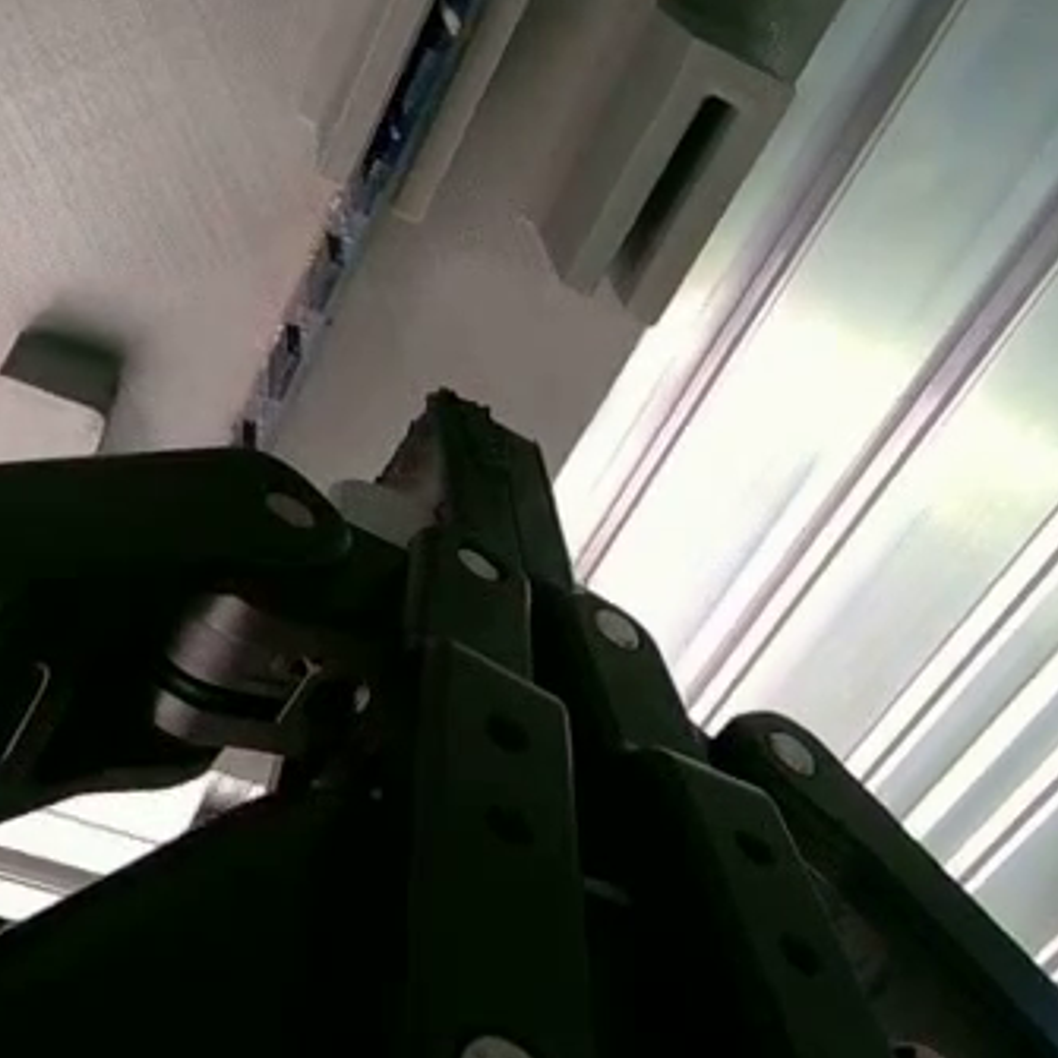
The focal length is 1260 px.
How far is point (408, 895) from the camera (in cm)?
7.6
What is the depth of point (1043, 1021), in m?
0.097
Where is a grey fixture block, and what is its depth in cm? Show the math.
Location: (686, 118)
Endpoints: (582, 289), (725, 50)
Size in the image = sqrt((725 - 582)**2 + (289 - 50)**2) = 279 px
Physical size ~ 3.4 cm
Distance = focal length * physical size / size in the image = 1260 * 3.4 / 279 = 15.4 cm
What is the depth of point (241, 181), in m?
0.183
